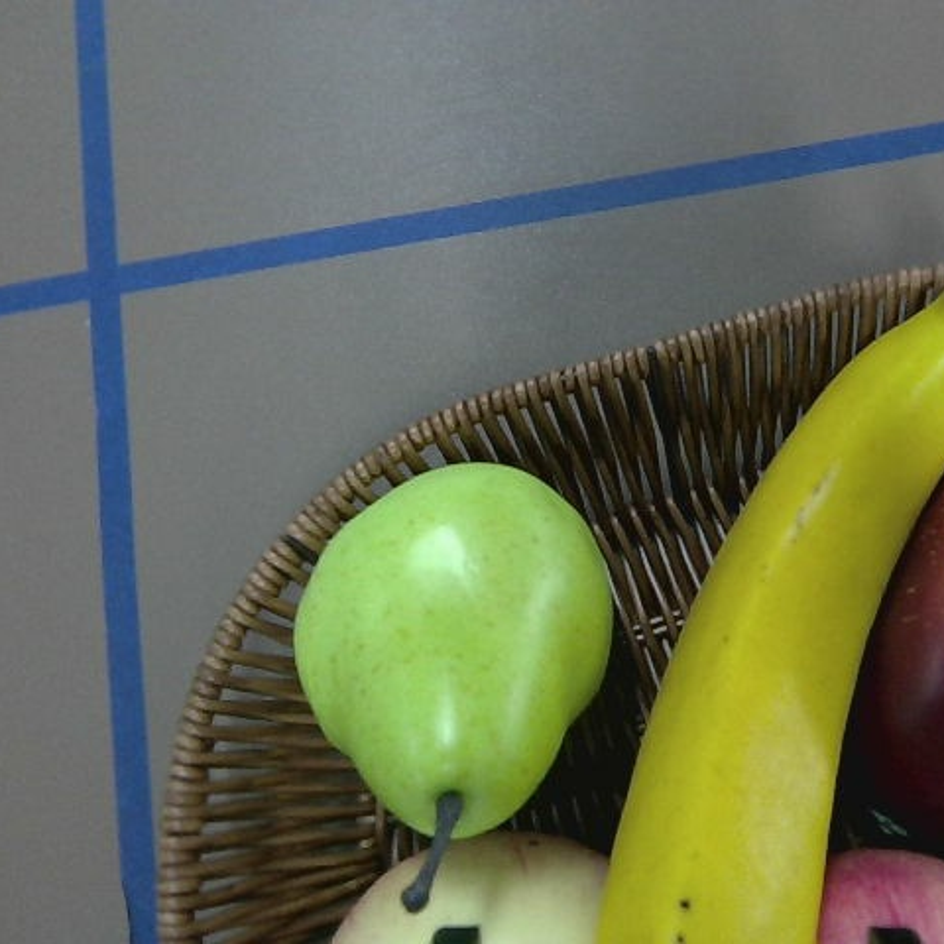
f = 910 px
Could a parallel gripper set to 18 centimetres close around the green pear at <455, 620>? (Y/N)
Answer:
Y
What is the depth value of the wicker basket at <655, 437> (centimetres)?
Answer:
Somewhere near 25 centimetres.
